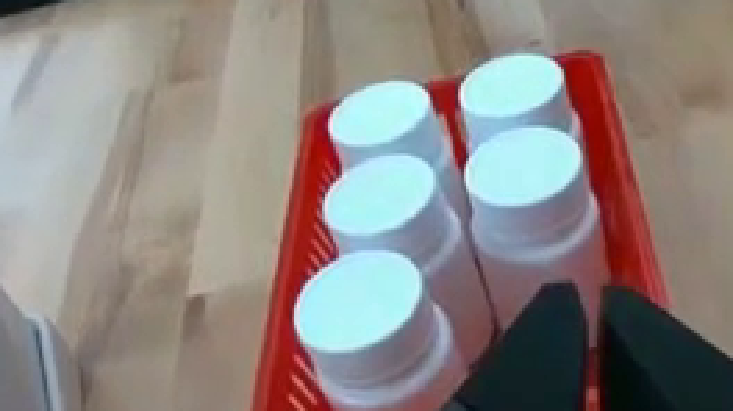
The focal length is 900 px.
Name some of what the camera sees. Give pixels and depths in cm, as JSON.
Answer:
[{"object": "basket", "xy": [614, 190], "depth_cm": 28.1}]

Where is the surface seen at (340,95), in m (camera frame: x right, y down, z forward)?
(-0.012, -0.055, 0.456)

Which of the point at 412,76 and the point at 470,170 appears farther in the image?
the point at 412,76

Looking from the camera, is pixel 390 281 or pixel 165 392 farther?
pixel 165 392

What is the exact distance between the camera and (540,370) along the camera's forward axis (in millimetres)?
79

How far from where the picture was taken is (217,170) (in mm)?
437

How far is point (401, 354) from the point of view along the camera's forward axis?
0.765ft

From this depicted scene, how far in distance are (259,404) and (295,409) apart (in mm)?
12

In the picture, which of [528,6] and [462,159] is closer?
[462,159]

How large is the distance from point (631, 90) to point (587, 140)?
94 millimetres

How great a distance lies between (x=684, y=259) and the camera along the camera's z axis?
31.1 cm

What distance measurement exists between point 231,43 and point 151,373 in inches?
9.26

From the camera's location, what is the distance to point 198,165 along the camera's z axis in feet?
1.464

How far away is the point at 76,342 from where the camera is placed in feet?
1.243

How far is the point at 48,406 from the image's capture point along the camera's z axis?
32.0cm

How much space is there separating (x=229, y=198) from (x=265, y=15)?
16.6 cm

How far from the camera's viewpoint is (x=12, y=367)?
0.298 meters

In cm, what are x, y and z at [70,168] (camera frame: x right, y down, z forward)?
(-14.5, -1.9, 47.7)
